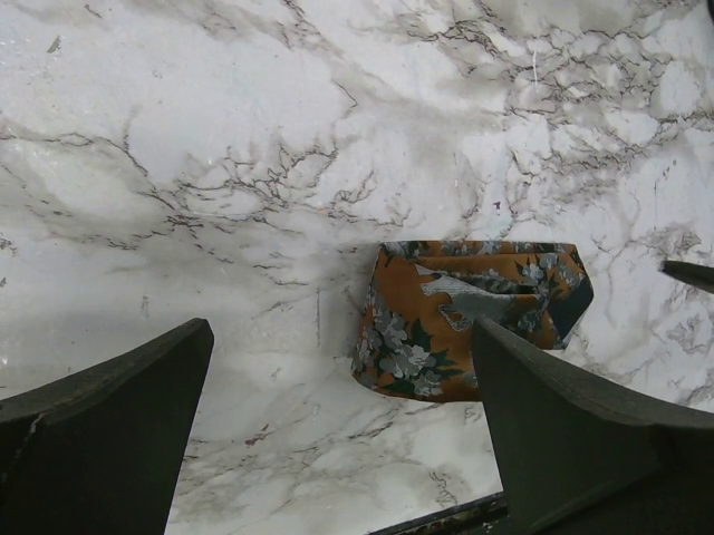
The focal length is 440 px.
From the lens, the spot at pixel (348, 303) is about 23.8 cm away.
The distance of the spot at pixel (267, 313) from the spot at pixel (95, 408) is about 13.2 cm.
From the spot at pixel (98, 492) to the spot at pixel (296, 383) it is 14.6 cm.
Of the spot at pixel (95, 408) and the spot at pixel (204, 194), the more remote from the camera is the spot at pixel (204, 194).
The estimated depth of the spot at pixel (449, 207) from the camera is 26.4 cm.
